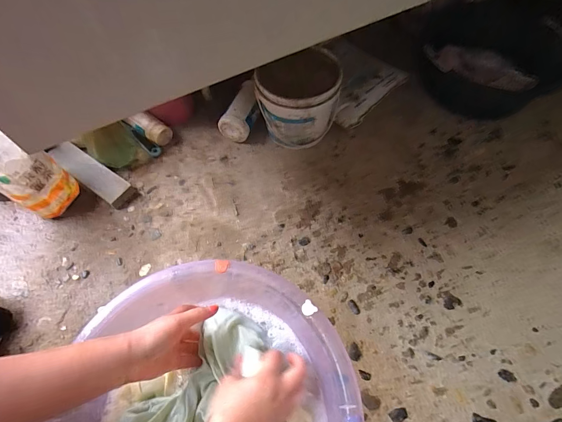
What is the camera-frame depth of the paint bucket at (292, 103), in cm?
63.8
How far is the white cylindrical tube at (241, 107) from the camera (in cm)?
69.2
